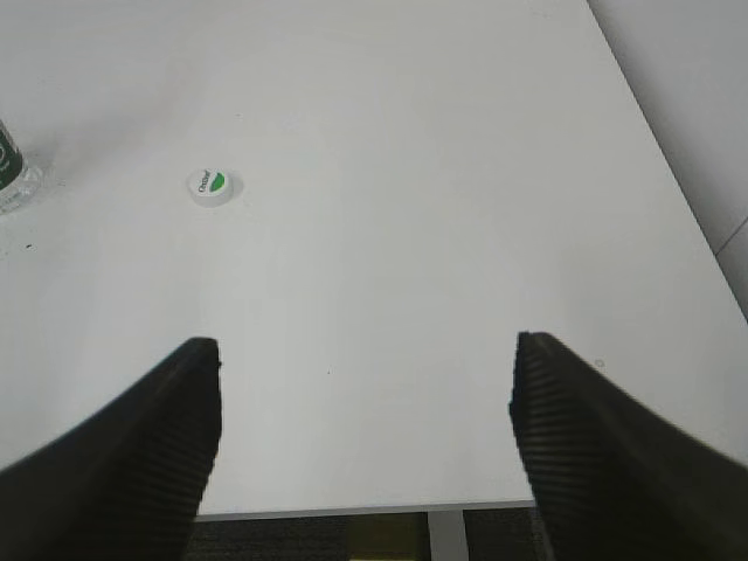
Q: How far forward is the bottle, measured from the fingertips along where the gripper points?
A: roughly 31.1 cm
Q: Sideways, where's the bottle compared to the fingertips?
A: 24.8 cm to the left
